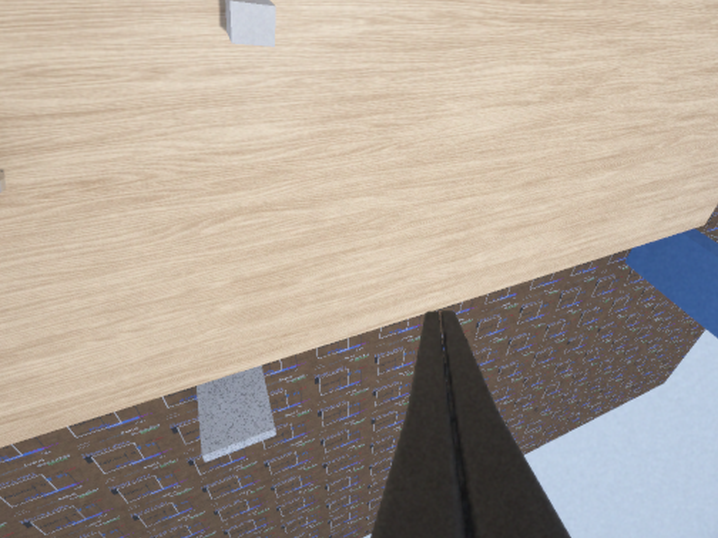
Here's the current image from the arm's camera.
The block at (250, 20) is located 289 mm from the end effector's fingertips.
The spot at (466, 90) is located 393 mm from the end effector's fingertips.
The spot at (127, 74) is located 337 mm from the end effector's fingertips.
